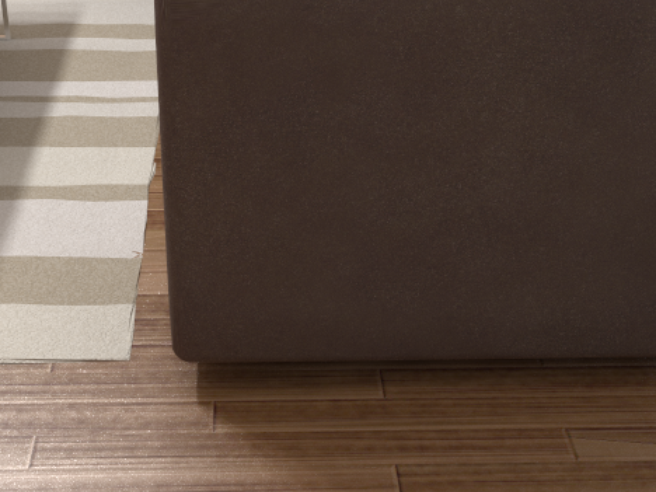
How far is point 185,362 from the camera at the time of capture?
218cm

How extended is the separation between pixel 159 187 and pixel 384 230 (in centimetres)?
94

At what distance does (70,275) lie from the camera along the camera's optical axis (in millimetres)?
2416

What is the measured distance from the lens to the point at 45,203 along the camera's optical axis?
2665mm

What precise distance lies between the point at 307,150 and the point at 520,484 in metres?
0.61

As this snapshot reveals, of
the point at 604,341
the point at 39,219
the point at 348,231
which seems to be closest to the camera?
the point at 348,231

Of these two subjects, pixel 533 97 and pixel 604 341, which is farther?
pixel 604 341

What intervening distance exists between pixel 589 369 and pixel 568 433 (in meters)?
0.19

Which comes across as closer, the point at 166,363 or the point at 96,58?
the point at 166,363

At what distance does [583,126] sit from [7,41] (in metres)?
2.13

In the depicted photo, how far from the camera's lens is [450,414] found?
207 cm

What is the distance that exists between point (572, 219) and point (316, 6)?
1.75 feet

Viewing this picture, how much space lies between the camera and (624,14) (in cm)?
180

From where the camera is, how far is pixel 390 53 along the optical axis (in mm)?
1810

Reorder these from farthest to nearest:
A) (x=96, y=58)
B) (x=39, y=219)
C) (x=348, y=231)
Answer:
(x=96, y=58)
(x=39, y=219)
(x=348, y=231)

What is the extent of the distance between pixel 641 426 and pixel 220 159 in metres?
0.82

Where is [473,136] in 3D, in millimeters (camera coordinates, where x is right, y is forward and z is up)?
(217, 1882, 164)

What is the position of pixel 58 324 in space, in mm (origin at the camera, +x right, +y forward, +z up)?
(-496, 2262, -144)

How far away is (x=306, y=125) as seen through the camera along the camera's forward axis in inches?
73.1

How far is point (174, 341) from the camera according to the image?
205 centimetres

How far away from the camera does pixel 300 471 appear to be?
1926mm

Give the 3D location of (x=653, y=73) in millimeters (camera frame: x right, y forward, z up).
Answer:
(476, 1851, 252)

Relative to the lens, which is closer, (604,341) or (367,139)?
(367,139)
